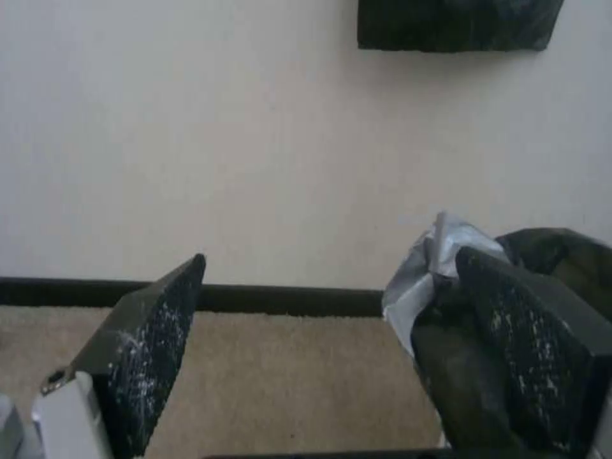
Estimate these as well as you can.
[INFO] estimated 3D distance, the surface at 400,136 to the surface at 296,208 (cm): 19.6
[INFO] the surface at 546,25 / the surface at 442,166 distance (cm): 18.9
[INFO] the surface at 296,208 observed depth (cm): 55.1
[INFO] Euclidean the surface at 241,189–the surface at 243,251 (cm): 10.3
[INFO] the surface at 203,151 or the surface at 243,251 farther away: surface at 243,251
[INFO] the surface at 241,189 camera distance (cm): 53.2
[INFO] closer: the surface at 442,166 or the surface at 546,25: surface at 546,25
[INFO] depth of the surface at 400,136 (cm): 49.4
